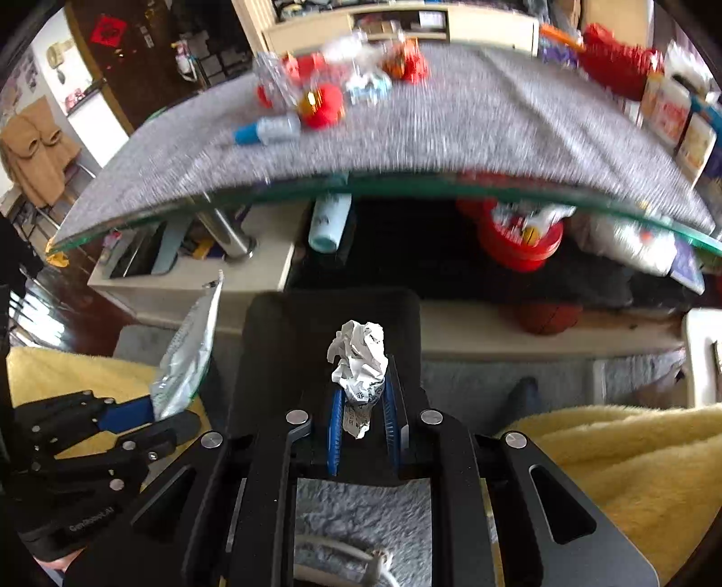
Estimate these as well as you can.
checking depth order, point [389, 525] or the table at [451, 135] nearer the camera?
table at [451, 135]
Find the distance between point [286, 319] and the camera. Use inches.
11.4
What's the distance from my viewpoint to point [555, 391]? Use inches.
15.4
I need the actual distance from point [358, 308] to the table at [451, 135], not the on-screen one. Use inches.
7.2
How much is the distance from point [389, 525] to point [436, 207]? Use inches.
19.6
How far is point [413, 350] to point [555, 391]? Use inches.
14.0
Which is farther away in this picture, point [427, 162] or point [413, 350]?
point [413, 350]
